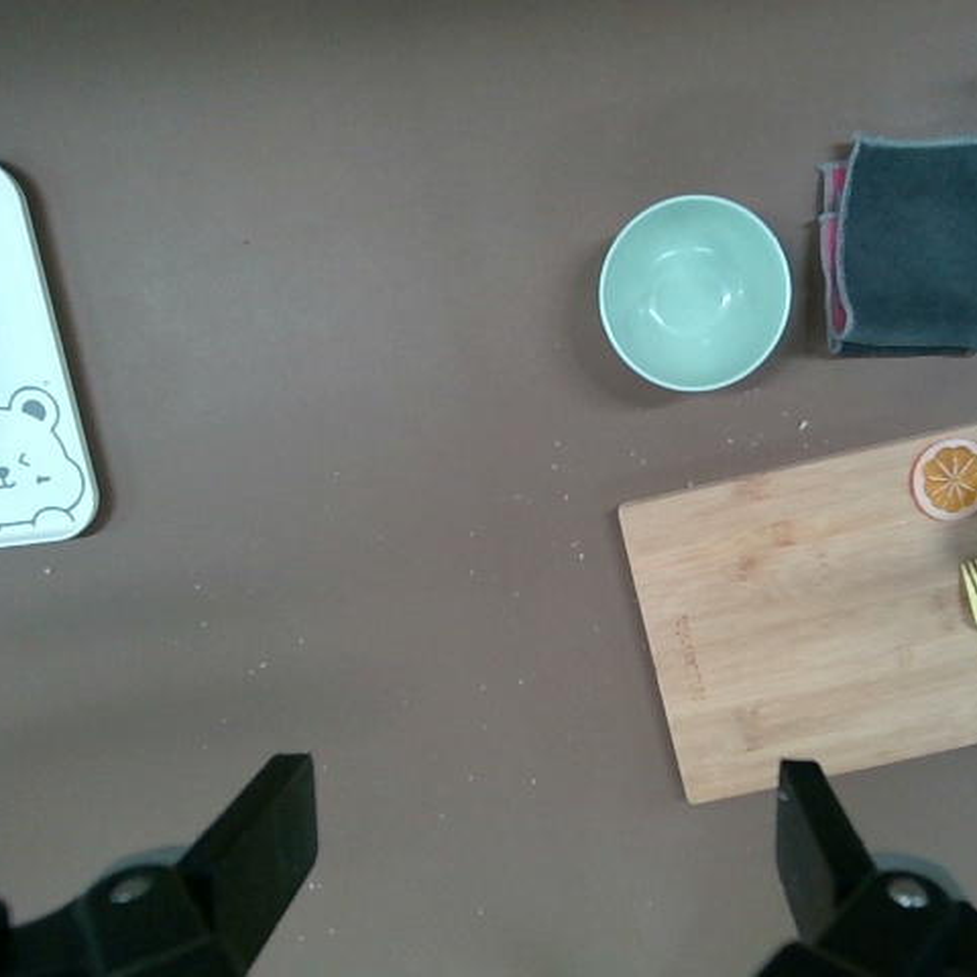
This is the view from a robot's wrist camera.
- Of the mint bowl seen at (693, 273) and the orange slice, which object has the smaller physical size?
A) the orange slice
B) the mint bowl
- A)
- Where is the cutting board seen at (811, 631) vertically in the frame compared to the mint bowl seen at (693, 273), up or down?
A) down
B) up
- A)
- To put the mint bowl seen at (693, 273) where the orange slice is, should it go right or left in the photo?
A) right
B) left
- A)
